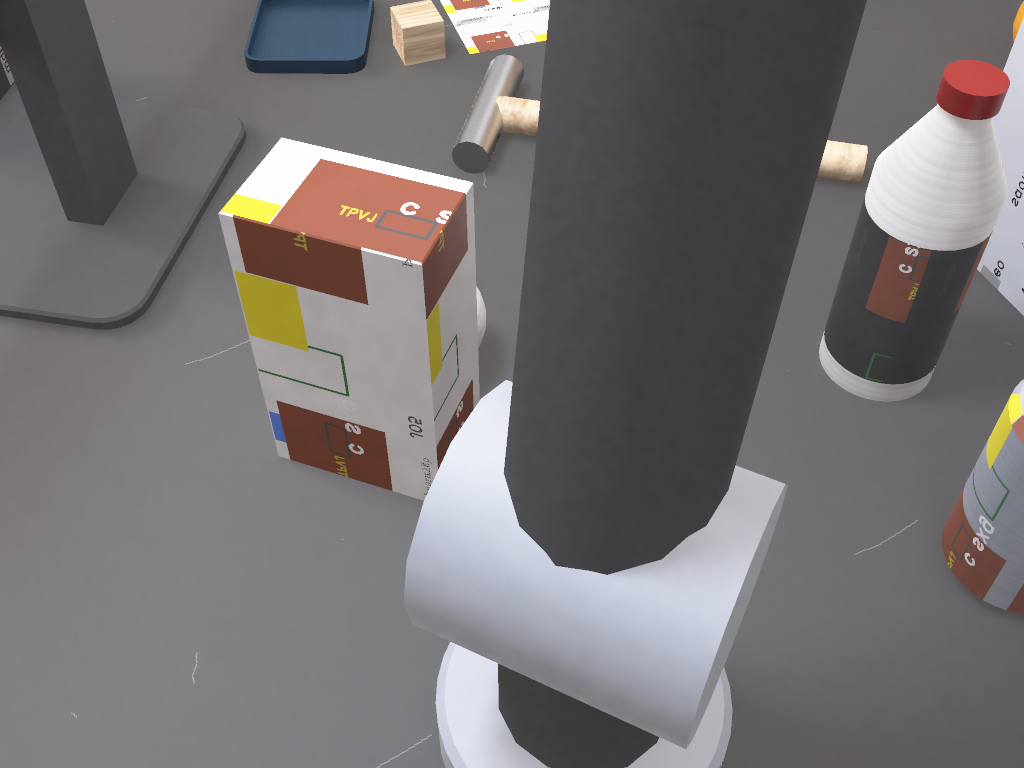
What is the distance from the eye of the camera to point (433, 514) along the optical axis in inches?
14.86

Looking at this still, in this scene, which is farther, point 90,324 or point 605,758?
point 90,324

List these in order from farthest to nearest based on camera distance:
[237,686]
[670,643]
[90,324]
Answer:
[90,324] → [237,686] → [670,643]

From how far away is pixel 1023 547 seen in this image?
51.5 cm

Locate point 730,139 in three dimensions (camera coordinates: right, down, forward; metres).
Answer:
(0.051, -0.057, 0.261)

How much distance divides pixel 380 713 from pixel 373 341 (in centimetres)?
17.2

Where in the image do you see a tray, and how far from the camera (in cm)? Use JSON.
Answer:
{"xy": [309, 36], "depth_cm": 89.5}

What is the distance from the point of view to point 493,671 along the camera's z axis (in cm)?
49.6

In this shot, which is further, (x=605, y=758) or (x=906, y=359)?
(x=906, y=359)

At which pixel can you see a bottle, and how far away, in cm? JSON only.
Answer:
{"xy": [919, 240], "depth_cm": 55.9}

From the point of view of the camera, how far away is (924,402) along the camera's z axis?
646mm

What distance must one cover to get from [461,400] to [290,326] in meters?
0.100

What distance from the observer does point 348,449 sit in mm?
588

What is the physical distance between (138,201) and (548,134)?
1.742ft

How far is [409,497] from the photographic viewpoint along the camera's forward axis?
601mm

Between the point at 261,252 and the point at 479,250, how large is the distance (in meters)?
0.252

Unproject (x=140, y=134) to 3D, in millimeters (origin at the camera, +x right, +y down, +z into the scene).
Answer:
(-264, -177, 797)

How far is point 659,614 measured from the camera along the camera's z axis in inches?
13.92

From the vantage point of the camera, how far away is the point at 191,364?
2.180 ft
